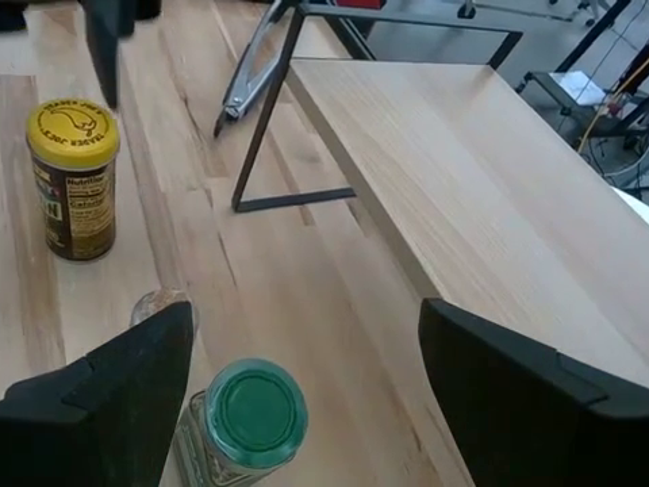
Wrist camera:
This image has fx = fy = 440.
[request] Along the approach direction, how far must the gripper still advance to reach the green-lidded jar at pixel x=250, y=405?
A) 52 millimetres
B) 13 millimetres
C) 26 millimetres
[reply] A
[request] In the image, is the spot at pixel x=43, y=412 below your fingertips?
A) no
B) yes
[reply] B
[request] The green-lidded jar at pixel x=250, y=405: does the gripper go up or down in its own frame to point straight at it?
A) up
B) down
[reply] B
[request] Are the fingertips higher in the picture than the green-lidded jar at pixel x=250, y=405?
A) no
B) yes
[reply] B
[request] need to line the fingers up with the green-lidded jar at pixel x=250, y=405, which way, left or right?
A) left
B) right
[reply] A
